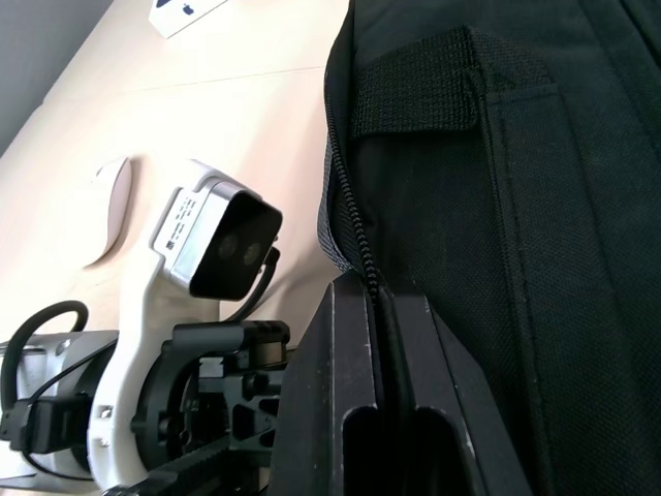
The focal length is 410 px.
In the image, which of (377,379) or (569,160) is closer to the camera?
(377,379)

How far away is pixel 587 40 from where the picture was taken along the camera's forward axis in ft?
0.43

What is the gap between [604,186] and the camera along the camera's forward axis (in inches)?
4.06

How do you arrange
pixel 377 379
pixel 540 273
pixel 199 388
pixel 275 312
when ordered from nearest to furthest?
pixel 377 379, pixel 540 273, pixel 199 388, pixel 275 312

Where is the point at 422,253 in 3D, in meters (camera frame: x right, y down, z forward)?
(0.026, 0.002, 0.113)

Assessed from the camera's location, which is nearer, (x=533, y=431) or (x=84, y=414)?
(x=533, y=431)

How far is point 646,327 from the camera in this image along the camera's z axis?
0.09 m

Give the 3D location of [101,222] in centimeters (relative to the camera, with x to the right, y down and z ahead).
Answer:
(-18.2, -1.9, 32.0)

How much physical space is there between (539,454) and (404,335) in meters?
0.04

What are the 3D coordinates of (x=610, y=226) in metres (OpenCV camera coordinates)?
(0.068, -0.005, 0.097)

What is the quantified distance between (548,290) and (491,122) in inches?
2.11

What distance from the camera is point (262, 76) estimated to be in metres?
0.32

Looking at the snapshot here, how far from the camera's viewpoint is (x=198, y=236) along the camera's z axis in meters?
0.14

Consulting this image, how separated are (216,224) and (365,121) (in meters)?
0.06

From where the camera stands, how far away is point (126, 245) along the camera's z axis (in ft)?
1.00

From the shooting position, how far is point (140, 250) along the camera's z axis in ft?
0.46

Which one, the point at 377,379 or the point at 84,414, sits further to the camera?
the point at 84,414

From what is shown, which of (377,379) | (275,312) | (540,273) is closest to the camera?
(377,379)

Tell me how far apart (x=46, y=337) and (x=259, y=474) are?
11.8 centimetres

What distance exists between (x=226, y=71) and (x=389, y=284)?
32.6 centimetres

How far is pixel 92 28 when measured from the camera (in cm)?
69.5

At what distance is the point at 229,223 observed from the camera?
13.8cm

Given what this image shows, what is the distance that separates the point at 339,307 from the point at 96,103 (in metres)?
0.51
